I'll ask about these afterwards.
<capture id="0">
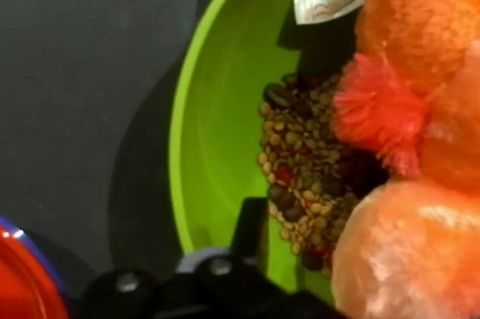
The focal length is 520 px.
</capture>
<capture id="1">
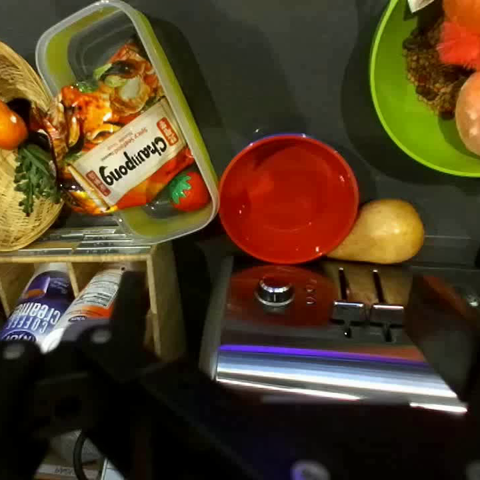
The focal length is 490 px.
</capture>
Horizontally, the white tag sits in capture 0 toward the right.
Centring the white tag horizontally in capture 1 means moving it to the right.
